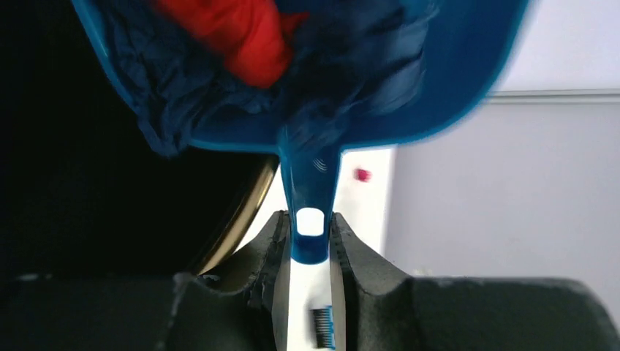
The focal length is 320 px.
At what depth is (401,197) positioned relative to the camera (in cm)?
101.6

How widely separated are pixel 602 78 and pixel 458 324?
128.5cm

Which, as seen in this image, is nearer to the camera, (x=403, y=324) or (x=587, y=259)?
(x=403, y=324)

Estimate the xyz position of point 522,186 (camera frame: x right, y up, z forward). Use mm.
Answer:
(623, -23, 942)

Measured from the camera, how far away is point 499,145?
3.256 feet

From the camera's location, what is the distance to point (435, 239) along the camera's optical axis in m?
0.959

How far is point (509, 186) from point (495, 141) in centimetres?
15.1

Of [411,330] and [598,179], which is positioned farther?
[598,179]

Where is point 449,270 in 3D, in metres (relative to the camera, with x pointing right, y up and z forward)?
(0.395, -0.267, 0.925)

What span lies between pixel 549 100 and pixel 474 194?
0.388 meters

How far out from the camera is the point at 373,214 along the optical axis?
0.897 meters

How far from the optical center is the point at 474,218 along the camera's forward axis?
949mm

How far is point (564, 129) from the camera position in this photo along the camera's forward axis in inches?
37.74

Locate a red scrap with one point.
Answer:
(237, 34)

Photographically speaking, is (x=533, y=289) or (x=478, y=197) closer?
(x=533, y=289)

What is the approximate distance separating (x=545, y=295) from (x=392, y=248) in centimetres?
99.4

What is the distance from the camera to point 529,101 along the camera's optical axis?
1005 mm

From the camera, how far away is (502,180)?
3.153 feet
